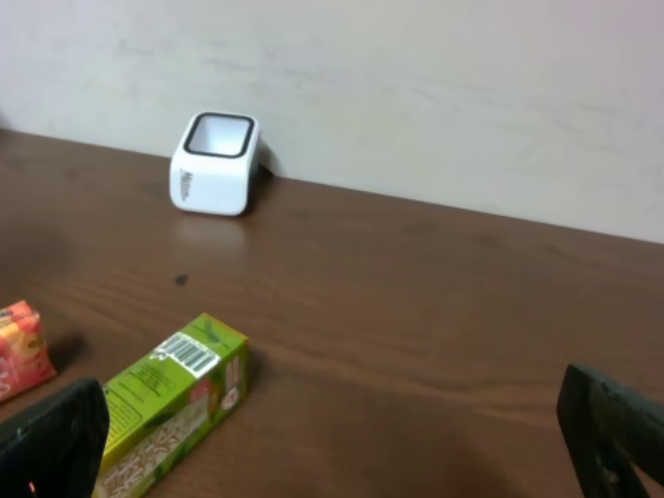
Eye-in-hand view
Q: Which is nearer in depth, the spot at pixel 569,281 or the green carton at 168,401? Reply in plain English.
A: Depth-wise, of the spot at pixel 569,281 and the green carton at 168,401, the nearer is the green carton at 168,401.
Q: how far the green carton at 168,401 from the scanner at 215,163
Reply in plain English.
A: As the crow flies, the green carton at 168,401 to the scanner at 215,163 is 0.309m.
Q: Depth estimate for the scanner at 215,163, please. Reply in plain English.
A: From the lens, the scanner at 215,163 is about 0.474m away.
